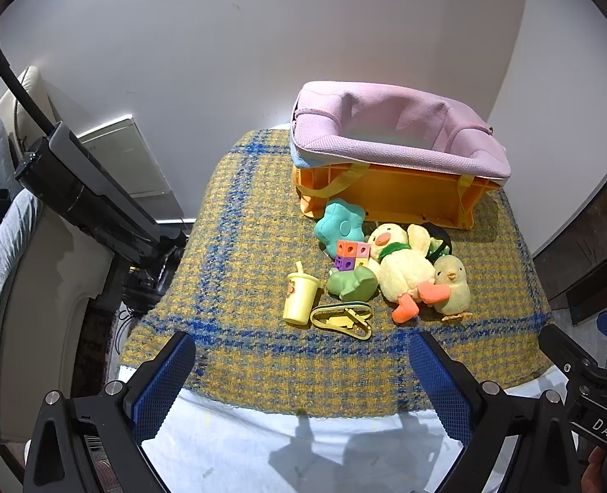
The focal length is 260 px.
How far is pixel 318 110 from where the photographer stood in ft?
0.984

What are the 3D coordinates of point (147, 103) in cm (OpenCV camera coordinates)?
(-38.8, -36.7, 49.1)

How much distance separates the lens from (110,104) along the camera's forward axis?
0.467 meters

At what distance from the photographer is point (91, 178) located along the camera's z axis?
1.449 feet

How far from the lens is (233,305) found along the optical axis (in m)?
0.323

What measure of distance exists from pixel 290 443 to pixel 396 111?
498 mm

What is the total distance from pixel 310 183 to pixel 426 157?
0.162 metres

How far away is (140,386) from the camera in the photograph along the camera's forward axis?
6.3 cm

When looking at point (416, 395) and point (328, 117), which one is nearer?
point (416, 395)

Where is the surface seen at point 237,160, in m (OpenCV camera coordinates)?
(-0.127, -0.168, 0.474)

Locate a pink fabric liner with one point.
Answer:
(389, 142)

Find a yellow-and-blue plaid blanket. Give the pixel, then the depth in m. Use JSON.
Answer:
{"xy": [262, 226], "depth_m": 0.386}

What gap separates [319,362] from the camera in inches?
11.01

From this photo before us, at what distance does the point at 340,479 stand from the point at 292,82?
675 millimetres

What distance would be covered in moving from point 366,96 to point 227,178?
278 mm

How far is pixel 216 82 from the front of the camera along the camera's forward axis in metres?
0.467

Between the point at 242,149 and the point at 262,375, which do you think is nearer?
the point at 262,375

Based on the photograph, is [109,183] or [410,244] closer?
[410,244]

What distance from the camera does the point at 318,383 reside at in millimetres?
266
